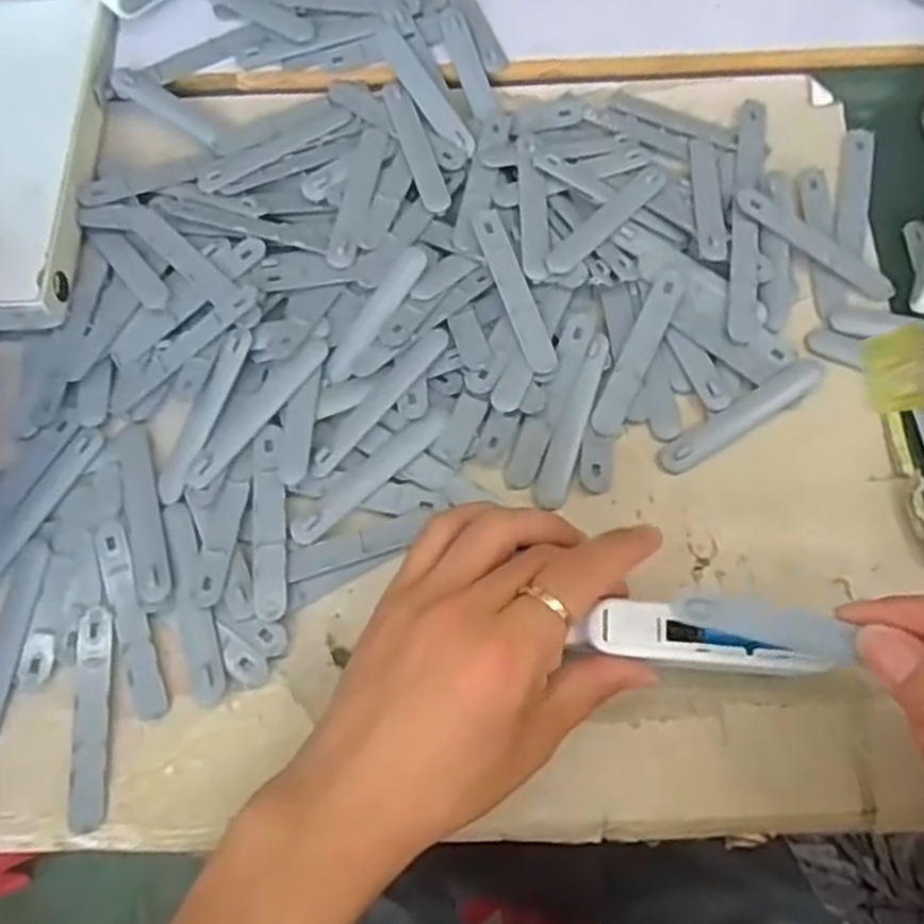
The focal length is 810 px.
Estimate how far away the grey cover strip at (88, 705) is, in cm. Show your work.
Edge pixels: (97, 604), (87, 832)
Physical span ≈ 10.2 cm
Span in pixels = √((97 - 87)² + (832 - 604)²) = 228 px
Depth = focal length × physical span / span in pixels = 810 × 10.2 / 228 = 36.2 cm
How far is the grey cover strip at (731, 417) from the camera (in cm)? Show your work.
Edge pixels: (662, 467), (821, 364)
Physical span ≈ 9.5 cm
Span in pixels = √((821 - 662)² + (467 - 364)²) = 189 px
Depth = focal length × physical span / span in pixels = 810 × 9.5 / 189 = 40.7 cm
